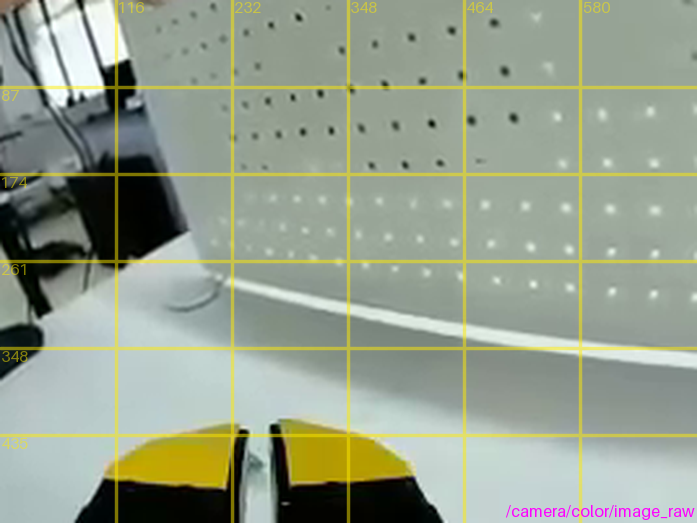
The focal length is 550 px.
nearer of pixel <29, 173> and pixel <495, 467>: Pixel <495, 467>
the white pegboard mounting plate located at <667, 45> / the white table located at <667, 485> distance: 8.1 in
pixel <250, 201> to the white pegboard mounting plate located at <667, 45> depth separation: 9.5 in
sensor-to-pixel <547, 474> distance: 10.2 in
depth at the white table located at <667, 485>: 8.8 in
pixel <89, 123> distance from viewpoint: 106.9 in
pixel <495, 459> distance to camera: 11.0 in
